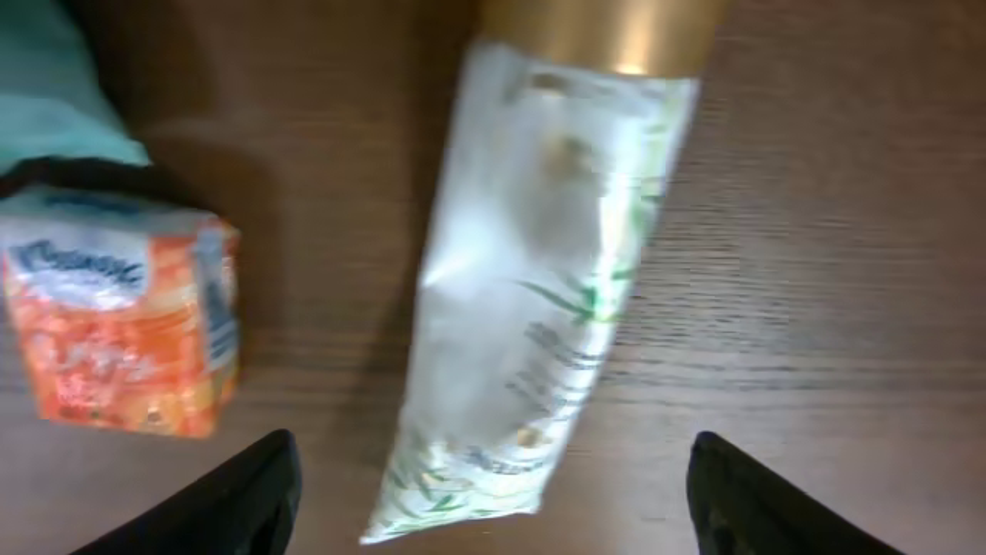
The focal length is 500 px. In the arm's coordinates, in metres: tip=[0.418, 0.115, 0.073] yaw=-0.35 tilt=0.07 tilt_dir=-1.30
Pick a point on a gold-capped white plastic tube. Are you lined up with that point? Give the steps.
Gold-capped white plastic tube: at (538, 310)
Going straight down, the gripper lands at: (481, 318)
Error right in the picture: about 0.015 m
Error up in the picture: about 0.006 m
Picture right, in the arm's axes = (cos(yaw), sin(yaw)) = (cos(-0.35), sin(-0.35)) = (0.939, -0.343)
Picture up, in the arm's axes = (-sin(yaw), cos(yaw)) = (0.343, 0.939)
Move = error right * picture right + error up * picture up = 0.015 * (0.939, -0.343) + 0.006 * (0.343, 0.939) = (0.016, 0.000) m
Target = tip + move = (0.418, 0.115) + (0.016, 0.000) = (0.434, 0.115) m
Length of the move = sqrt(0.016^2 + 0.000^2) = 0.016 m
Lined up (within 0.02 m)? 0.016 < 0.02, so yes
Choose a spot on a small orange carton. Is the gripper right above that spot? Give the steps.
Small orange carton: at (124, 326)
Going straight down, the gripper lands at: (481, 318)
Error right in the picture: about -0.104 m
Error up in the picture: about -0.005 m
Picture right, in the arm's axes = (cos(yaw), sin(yaw)) = (cos(-0.35), sin(-0.35)) = (0.939, -0.343)
Picture up, in the arm's axes = (-sin(yaw), cos(yaw)) = (0.343, 0.939)
Move = error right * picture right + error up * picture up = -0.104 * (0.939, -0.343) + (-0.005) * (0.343, 0.939) = (-0.099, 0.031) m
Target = tip + move = (0.418, 0.115) + (-0.099, 0.031) = (0.319, 0.146) m
Length of the move = sqrt((-0.099)^2 + 0.031^2) = 0.104 m
Lined up (within 0.02 m)? 0.104 >= 0.02, so no
